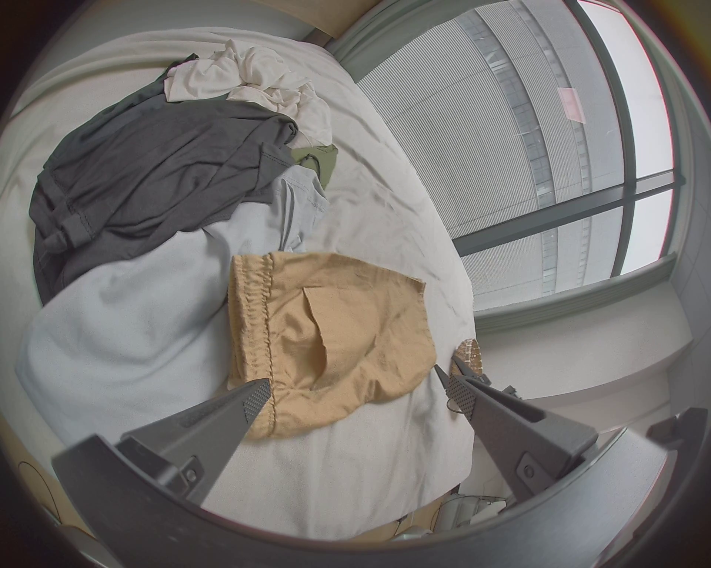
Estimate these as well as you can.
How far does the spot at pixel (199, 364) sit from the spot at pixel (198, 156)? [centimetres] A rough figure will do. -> 19 centimetres
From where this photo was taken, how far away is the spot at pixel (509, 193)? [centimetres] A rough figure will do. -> 100 centimetres
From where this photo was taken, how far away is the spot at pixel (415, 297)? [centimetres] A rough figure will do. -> 49 centimetres
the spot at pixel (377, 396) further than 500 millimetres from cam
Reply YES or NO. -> NO
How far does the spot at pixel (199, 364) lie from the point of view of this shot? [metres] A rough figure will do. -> 0.12 metres
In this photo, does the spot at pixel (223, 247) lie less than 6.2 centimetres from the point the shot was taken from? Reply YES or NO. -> NO
